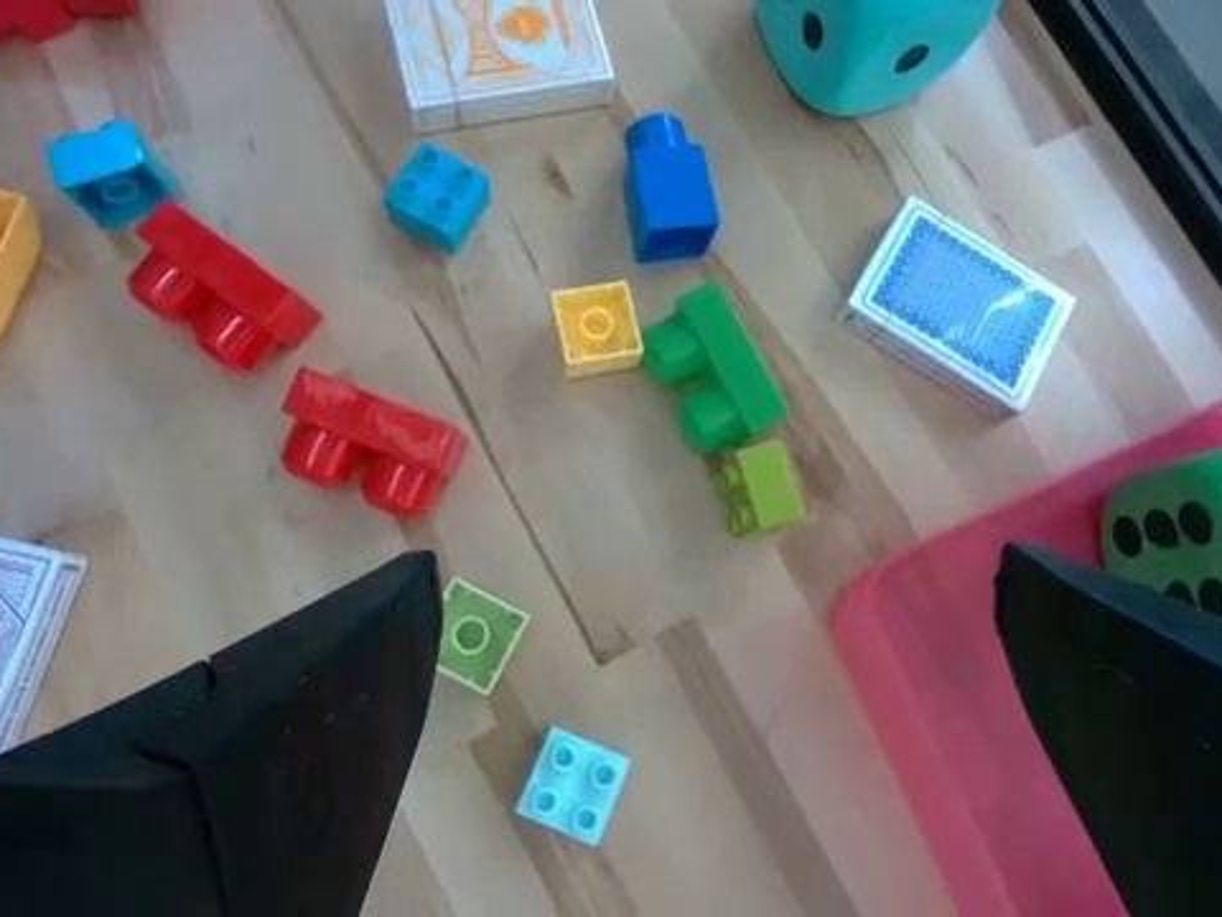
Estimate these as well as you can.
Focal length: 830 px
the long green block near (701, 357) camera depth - 340 millimetres
